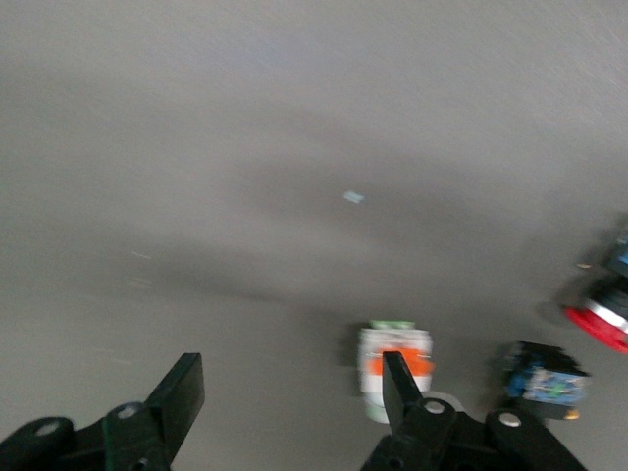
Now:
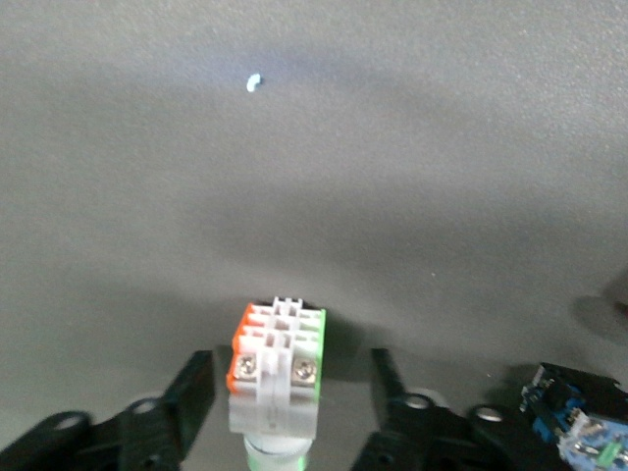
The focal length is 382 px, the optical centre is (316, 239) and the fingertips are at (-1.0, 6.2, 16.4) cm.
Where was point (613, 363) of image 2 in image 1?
[558, 338]
